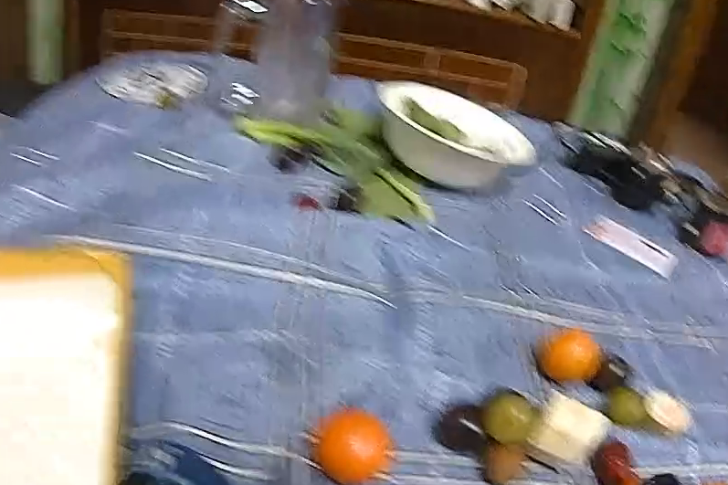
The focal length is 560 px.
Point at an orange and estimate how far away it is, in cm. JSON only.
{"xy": [353, 447], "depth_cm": 23.9}
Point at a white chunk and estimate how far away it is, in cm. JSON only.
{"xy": [572, 428], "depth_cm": 26.4}
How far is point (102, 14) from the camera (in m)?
1.039
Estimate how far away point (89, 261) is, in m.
0.274
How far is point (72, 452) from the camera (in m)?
0.226
